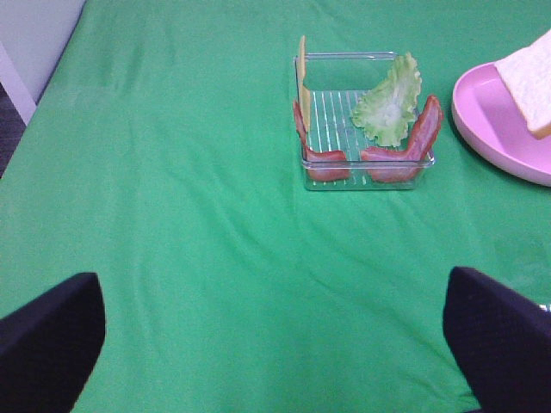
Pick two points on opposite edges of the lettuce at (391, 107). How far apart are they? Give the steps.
Physical span ~ 8.9 cm
Opposite edges: (367, 136), (420, 75)
Span in the image = sqrt((420 - 367)**2 + (136 - 75)**2) = 81 px
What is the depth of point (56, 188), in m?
0.461
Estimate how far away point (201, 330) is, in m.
0.363
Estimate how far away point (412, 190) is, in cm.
46.2
